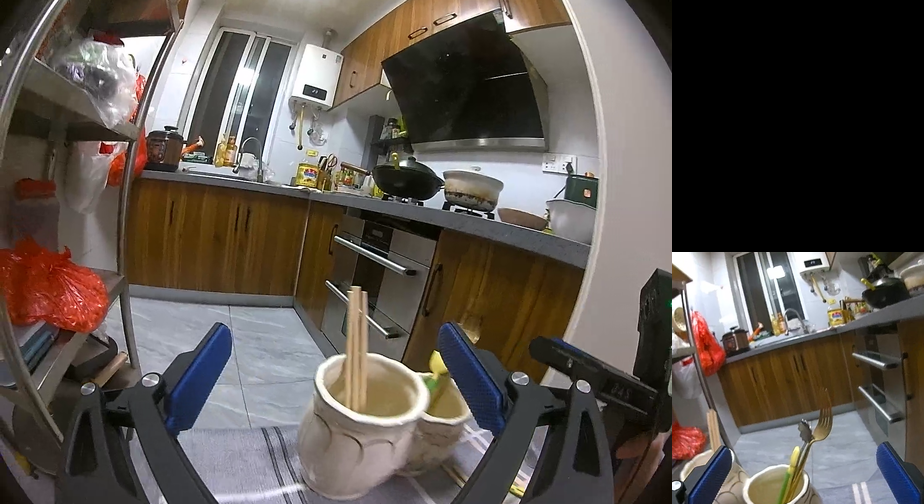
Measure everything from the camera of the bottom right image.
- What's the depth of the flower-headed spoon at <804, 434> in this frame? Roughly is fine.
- About 8 in from the camera.
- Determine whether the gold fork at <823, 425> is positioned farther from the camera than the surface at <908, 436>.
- No
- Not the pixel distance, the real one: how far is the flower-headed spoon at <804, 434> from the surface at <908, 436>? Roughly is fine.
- Looks like 21 in.
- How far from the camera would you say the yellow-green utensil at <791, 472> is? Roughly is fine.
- Looks like 8 in.
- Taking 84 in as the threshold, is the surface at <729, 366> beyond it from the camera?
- No
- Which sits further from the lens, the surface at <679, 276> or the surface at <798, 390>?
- Farther: the surface at <798, 390>
